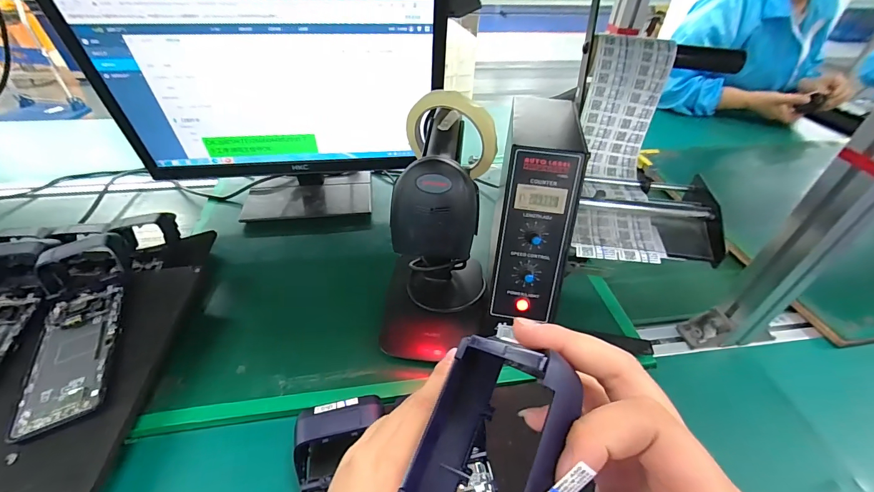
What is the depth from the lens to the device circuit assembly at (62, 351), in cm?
39.7
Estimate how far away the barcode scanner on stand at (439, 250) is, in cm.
39.8
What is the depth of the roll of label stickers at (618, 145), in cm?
41.5
